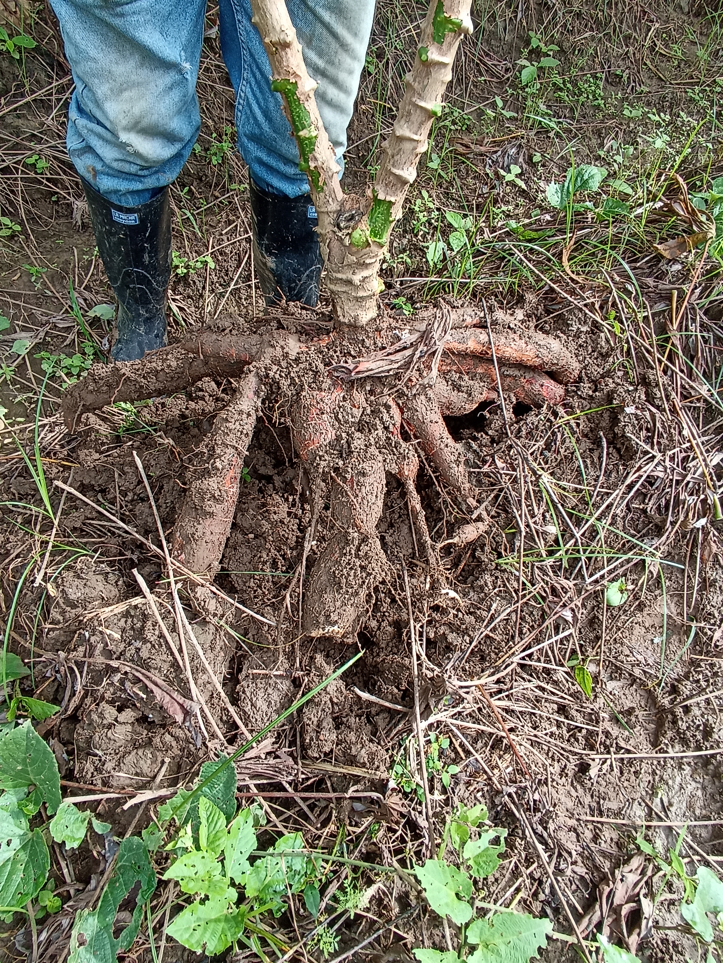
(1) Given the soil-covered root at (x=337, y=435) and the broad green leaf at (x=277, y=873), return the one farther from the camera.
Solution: soil-covered root
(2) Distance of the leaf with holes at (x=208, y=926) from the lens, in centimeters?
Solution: 69.4
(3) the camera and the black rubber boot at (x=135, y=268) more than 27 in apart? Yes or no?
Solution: Yes.
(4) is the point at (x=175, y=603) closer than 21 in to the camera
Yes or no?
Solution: No.
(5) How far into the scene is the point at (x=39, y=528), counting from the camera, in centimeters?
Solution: 99.8
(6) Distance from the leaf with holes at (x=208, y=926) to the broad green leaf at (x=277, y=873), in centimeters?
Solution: 8.6
